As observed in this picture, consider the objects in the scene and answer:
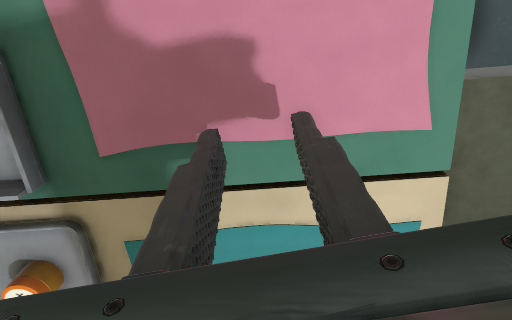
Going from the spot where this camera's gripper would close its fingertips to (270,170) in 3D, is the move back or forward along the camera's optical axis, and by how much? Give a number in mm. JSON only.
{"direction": "forward", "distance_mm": 66}

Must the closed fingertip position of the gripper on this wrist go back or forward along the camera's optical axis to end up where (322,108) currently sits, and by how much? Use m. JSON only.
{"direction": "forward", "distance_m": 0.046}

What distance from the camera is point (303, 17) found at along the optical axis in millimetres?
229

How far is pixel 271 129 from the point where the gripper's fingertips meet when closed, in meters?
0.054

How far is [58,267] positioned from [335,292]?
0.315 m

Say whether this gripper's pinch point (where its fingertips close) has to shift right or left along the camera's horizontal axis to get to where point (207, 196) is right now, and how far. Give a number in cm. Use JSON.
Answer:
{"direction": "left", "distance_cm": 2.1}

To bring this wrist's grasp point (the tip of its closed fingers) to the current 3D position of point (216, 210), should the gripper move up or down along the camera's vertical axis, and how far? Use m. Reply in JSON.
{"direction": "down", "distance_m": 0.035}

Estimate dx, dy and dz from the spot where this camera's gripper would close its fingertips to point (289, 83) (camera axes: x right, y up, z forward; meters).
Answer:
(0.023, 0.042, 0.039)

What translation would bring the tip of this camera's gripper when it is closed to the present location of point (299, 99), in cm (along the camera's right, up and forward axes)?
(3.0, 3.1, 4.3)

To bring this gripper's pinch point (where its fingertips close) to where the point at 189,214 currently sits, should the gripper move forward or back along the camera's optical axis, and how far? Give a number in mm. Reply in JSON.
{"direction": "back", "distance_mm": 85}

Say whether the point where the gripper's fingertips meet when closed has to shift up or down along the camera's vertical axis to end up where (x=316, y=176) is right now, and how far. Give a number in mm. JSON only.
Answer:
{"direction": "down", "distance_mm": 19}

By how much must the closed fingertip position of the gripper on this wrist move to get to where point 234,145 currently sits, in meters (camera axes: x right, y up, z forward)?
(-0.018, -0.001, 0.058)

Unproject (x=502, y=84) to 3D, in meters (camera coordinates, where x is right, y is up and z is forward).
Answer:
(0.736, 0.225, 1.039)

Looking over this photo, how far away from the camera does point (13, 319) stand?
0.076 m

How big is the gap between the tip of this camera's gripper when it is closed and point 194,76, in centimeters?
7.4

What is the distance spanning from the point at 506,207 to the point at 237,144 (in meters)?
1.295

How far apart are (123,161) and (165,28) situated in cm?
10.6

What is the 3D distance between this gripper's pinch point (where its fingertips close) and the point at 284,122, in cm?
5.6

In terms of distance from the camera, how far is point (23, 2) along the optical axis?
228 millimetres

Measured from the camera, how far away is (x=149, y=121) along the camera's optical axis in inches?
10.17
